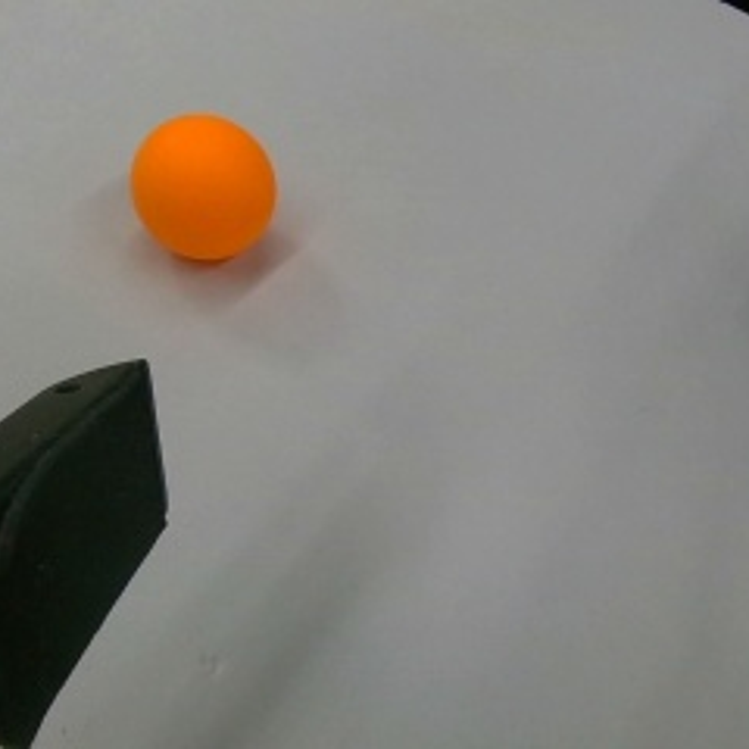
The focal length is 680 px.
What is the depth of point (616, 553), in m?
0.180
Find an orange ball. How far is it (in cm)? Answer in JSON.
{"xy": [204, 170], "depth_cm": 18.0}
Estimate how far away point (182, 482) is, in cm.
16.7
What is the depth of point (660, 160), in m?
0.274
